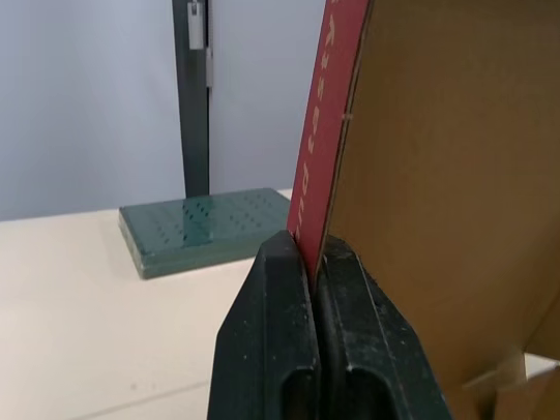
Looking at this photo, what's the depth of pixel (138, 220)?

About 20.4 inches.

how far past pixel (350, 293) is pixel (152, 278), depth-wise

Close to 14.7 inches.

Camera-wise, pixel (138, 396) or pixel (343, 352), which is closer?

The closer one is pixel (343, 352).

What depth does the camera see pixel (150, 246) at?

17.7 inches, roughly.

